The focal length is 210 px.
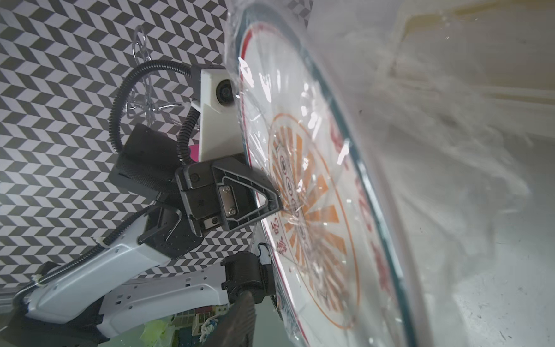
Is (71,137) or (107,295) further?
(71,137)

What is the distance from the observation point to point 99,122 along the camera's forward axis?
507 mm

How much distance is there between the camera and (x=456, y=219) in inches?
7.83

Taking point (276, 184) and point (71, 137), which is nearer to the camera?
point (276, 184)

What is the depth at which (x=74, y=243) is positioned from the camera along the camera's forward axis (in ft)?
1.935

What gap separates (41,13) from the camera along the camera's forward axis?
1.373 feet

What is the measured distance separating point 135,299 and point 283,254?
0.361m

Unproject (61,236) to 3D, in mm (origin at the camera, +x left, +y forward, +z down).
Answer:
(553, 573, 151)

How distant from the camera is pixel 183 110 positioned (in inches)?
22.17

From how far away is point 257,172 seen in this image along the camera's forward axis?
0.177m

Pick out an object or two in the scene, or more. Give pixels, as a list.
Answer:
- plastic wrap (439, 146)

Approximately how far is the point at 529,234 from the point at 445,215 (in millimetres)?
58

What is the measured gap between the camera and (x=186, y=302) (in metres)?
0.395

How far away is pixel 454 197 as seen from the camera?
20.2 centimetres

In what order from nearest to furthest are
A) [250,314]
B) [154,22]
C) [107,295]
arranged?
[250,314], [107,295], [154,22]

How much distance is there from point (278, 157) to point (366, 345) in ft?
0.320

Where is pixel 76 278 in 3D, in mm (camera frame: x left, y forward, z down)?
(280, 309, 137)

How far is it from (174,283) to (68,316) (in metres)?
0.144
